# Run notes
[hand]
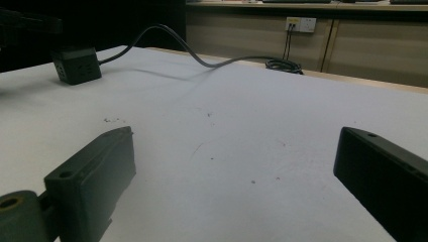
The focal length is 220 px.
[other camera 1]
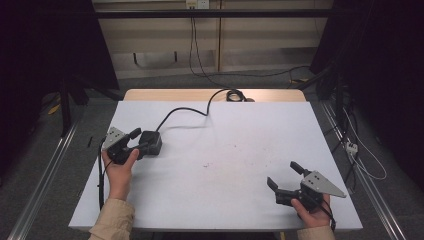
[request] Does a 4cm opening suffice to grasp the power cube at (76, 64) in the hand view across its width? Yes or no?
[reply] No
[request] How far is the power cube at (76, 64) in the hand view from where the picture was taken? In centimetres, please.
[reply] 37.6cm
